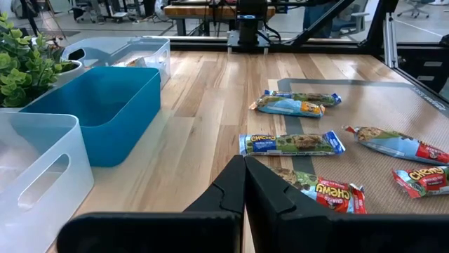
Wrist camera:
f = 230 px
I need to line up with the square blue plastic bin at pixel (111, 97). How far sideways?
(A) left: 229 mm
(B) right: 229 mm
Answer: A
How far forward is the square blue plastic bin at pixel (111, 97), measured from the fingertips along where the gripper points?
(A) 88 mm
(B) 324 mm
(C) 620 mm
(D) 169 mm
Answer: B
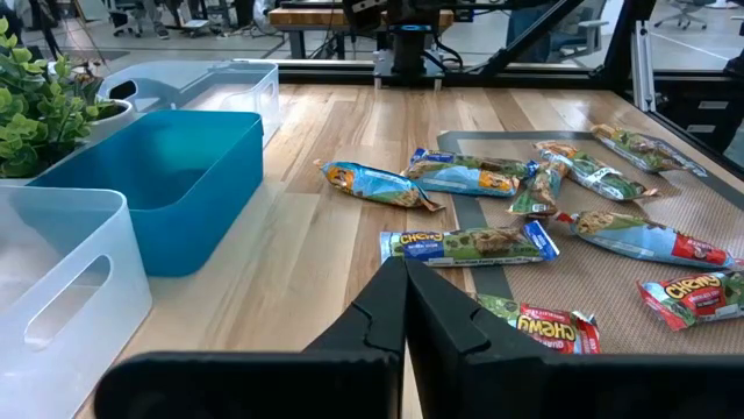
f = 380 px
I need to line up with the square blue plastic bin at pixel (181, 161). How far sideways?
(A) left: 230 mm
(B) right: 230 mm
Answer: A
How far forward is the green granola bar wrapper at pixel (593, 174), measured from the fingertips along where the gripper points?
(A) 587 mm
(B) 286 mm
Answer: B
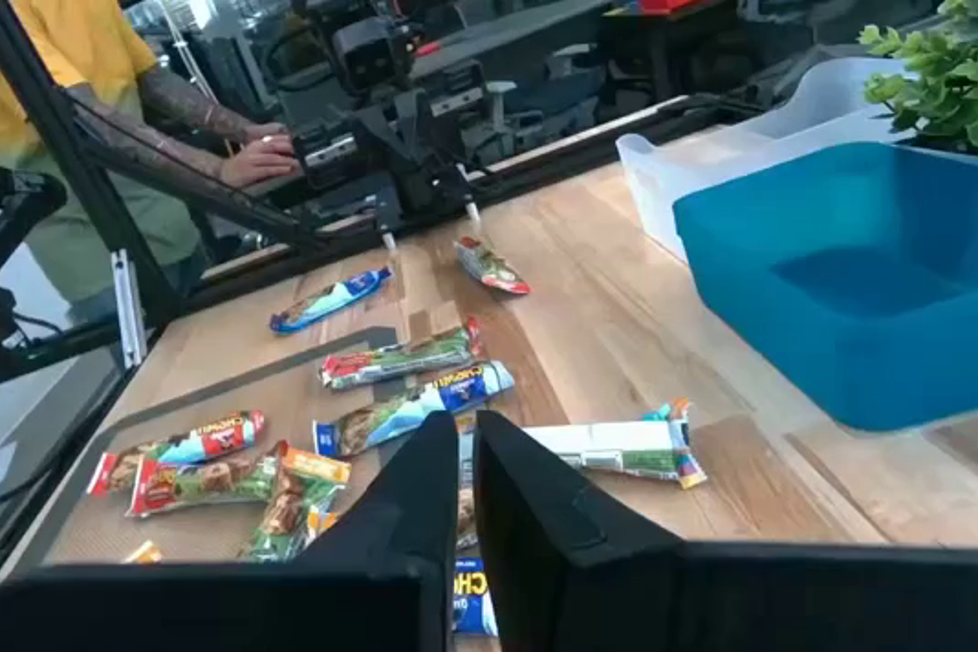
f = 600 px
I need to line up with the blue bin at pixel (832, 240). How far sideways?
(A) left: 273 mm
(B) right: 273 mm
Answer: B
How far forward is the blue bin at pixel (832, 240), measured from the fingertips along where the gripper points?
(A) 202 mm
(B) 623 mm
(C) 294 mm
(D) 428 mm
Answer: C
